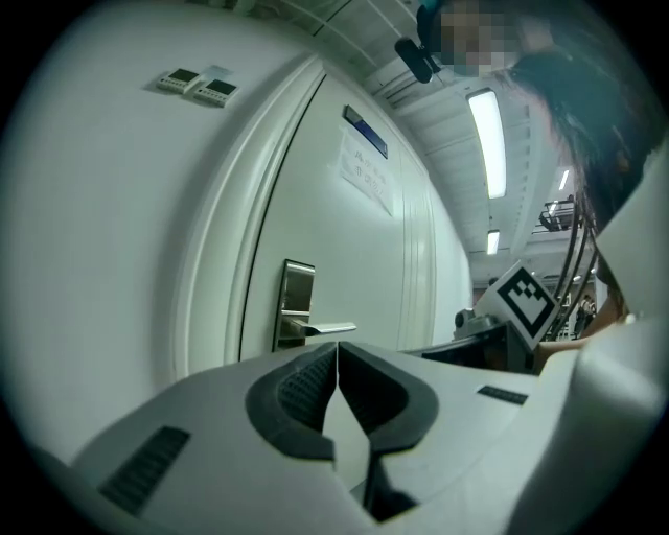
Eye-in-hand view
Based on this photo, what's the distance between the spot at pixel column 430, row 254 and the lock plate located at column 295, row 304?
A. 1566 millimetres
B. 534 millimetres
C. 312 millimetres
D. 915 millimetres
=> D.
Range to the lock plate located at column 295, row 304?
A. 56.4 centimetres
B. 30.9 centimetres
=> B.
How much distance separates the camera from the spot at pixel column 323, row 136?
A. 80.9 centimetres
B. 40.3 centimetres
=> B.
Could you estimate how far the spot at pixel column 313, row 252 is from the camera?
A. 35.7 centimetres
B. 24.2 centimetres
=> A.
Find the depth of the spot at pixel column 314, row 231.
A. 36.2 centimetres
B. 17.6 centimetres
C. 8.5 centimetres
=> A.
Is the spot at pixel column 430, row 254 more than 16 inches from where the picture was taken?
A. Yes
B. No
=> A.
